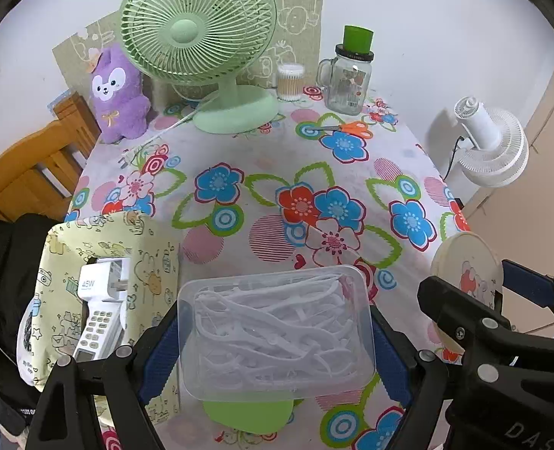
- quick q: the spot at pixel (250, 230) farther from cam than the spot at pixel (192, 155)?
- Nope
- From this vantage point, how far off is the spot at pixel (363, 244)? [metres]
- 0.284 m
- Distance of the spot at pixel (190, 140) from the lens? [metres]
- 0.394 m
- Looking at this photo, what's the depth of the spot at pixel (390, 282)? [metres]
- 0.257 m
- Please report how much more distance separates the camera from the spot at pixel (205, 193) than from the spot at pixel (406, 357). [metres]
- 0.261 m
